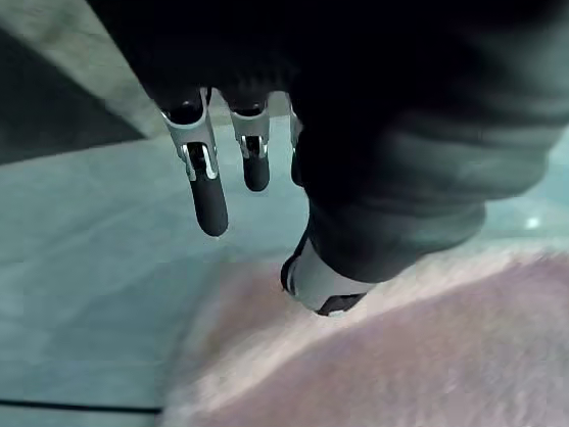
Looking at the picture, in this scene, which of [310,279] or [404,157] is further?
[310,279]

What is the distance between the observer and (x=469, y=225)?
0.221ft

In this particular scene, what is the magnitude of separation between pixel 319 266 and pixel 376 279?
0.051 feet

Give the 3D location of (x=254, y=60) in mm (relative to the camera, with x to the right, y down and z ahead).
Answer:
(-7, -37, 75)

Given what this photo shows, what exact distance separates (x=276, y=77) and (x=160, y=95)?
0.039m

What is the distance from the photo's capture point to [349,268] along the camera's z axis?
7.7 centimetres

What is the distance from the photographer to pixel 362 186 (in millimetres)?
60

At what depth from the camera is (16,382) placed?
212mm

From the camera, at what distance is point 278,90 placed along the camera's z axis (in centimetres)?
8.1

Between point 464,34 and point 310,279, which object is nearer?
point 464,34

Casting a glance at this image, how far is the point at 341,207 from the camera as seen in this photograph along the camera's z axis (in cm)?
6.6

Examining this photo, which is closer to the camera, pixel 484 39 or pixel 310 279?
pixel 484 39

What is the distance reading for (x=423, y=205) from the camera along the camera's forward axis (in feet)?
0.196

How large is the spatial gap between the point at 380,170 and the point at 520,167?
1.06 inches

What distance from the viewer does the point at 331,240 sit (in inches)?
2.90

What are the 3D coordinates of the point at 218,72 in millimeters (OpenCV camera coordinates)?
(-17, -36, 81)

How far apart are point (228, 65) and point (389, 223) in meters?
0.055

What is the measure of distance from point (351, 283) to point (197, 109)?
0.253 ft

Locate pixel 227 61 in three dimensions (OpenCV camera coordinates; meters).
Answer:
(-0.014, -0.037, 0.077)

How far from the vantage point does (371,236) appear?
6.6 cm

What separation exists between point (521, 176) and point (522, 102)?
0.065ft
